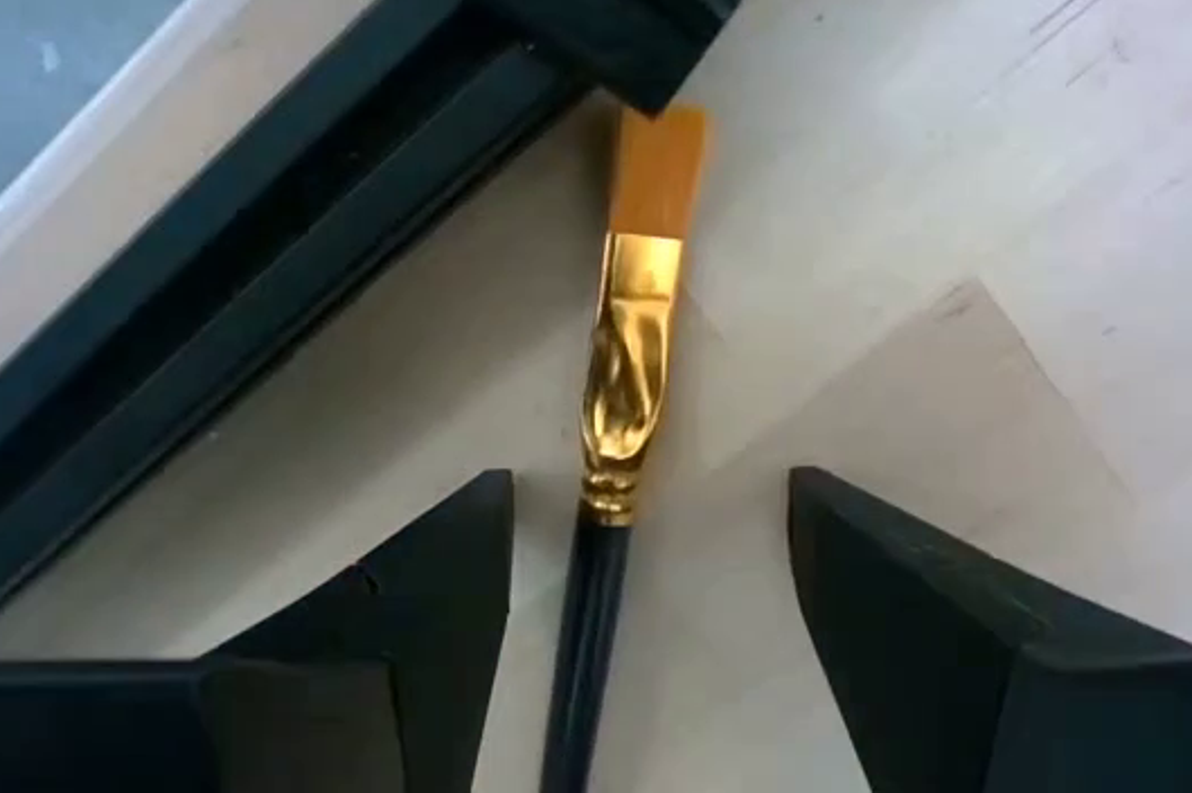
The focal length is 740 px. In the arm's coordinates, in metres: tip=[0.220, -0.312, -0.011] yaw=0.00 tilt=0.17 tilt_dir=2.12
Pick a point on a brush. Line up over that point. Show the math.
Brush: pixel (632, 368)
Where the gripper would land: (665, 506)
Offset right in the picture ≈ -0.005 m
Offset up in the picture ≈ 0.022 m
Picture right, in the arm's axes = (cos(yaw), sin(yaw)) = (cos(0.00), sin(0.00)) = (1.000, 0.000)
Picture up, in the arm's axes = (-sin(yaw), cos(yaw)) = (0.000, 1.000)
Move = offset right × picture right + offset up × picture up = -0.005 × (1.000, 0.000) + 0.022 × (0.000, 1.000) = (-0.005, 0.022) m
New position = tip + move = (0.220, -0.312) + (-0.005, 0.022) = (0.215, -0.290) m
Distance to move = √((-0.005)² + 0.022²) = 0.023 m
Lined up before the move (within 0.02 m)? 0.023 ≥ 0.02, so no
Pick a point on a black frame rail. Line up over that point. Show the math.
Black frame rail: pixel (282, 251)
Where the gripper would land: (665, 506)
Offset right in the picture ≈ -0.046 m
Offset up in the picture ≈ 0.038 m
Picture right, in the arm's axes = (cos(yaw), sin(yaw)) = (cos(0.00), sin(0.00)) = (1.000, 0.000)
Picture up, in the arm's axes = (-sin(yaw), cos(yaw)) = (0.000, 1.000)
Move = offset right × picture right + offset up × picture up = -0.046 × (1.000, 0.000) + 0.038 × (0.000, 1.000) = (-0.046, 0.038) m
New position = tip + move = (0.220, -0.312) + (-0.046, 0.038) = (0.174, -0.274) m
Distance to move = √((-0.046)² + 0.038²) = 0.060 m
Lined up before the move (within 0.02 m)? 0.060 ≥ 0.02, so no
